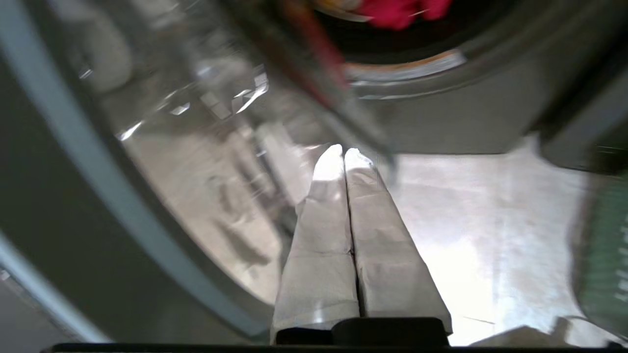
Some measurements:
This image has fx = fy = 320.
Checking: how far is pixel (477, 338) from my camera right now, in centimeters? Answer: 69.9 cm from the camera.
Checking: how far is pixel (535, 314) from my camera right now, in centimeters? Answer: 68.5 cm from the camera.
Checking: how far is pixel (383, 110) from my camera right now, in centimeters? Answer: 66.2 cm from the camera.
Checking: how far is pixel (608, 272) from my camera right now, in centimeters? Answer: 55.5 cm from the camera.
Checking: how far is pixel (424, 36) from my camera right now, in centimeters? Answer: 53.7 cm from the camera.
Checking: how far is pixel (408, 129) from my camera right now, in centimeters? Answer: 72.5 cm from the camera.
